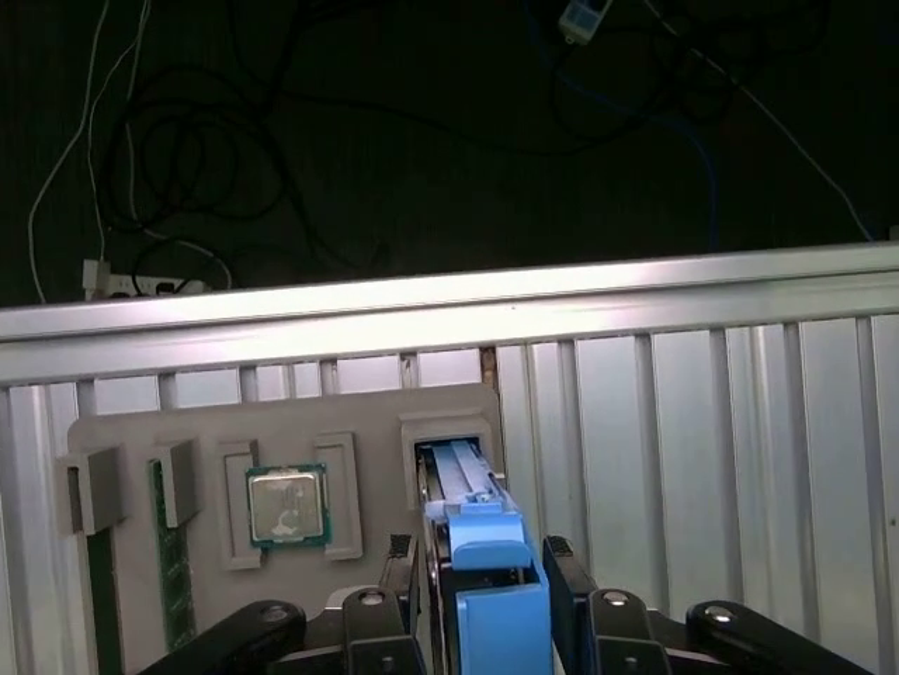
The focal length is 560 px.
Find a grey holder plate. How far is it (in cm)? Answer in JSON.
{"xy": [212, 450], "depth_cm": 26.1}
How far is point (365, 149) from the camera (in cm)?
109.1
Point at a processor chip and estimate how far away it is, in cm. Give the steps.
Pixel: (288, 508)
Opposite edges: (249, 508), (324, 503)
Apparent size = sqrt((324 - 249)**2 + (508 - 503)**2) = 75 px
Real size ~ 3.5 cm
Depth = focal length * real size / apparent size = 560 * 3.5 / 75 = 26.1 cm
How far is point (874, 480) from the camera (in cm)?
28.8
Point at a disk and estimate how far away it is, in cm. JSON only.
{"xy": [485, 564], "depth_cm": 12.5}
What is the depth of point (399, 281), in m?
0.28
